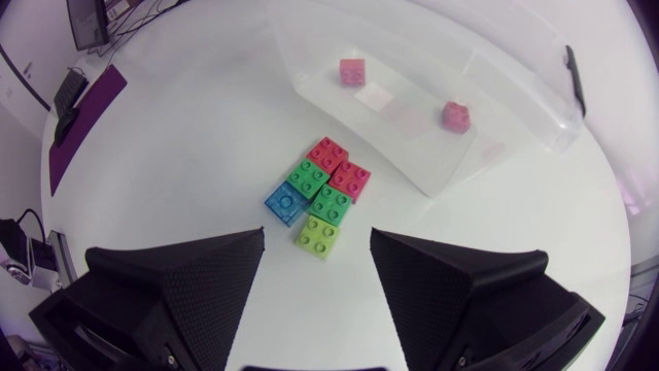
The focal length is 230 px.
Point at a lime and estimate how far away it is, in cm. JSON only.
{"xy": [318, 236], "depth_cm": 20.6}
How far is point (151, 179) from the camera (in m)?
0.26
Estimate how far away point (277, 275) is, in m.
0.21
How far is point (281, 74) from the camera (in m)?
0.32
